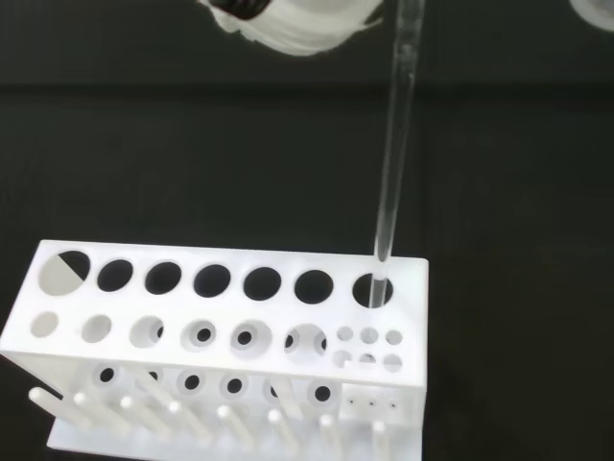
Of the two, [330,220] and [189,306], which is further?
[330,220]

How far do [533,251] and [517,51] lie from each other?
204mm

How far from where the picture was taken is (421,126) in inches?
19.13

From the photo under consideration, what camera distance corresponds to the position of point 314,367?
29.3 centimetres

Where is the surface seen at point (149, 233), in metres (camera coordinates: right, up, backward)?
(-0.125, -0.002, -0.459)

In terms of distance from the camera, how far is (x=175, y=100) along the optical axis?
21.10 inches

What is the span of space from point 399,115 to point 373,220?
107mm

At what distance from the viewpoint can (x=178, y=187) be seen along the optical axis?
1.575 feet

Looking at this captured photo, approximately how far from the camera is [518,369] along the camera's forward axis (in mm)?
369

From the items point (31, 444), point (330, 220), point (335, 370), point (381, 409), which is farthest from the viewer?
point (330, 220)

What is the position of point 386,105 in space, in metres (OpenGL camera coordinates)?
(0.066, 0.108, -0.504)

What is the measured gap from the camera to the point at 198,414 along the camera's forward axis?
37.0 centimetres

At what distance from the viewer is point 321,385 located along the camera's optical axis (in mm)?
375

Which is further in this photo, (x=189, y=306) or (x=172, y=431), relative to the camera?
(x=172, y=431)

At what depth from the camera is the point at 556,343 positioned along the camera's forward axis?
375 millimetres

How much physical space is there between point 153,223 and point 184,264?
14.1cm

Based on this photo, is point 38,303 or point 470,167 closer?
point 38,303

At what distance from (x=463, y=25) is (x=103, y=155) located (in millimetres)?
346

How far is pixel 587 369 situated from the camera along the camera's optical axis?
0.364 metres

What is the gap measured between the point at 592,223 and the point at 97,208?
37.7 cm

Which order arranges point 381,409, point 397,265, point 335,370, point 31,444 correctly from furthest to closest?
point 31,444 → point 381,409 → point 397,265 → point 335,370

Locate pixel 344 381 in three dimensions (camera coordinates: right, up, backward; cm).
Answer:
(1.7, -7.4, -29.0)

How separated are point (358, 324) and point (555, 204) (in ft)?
0.698
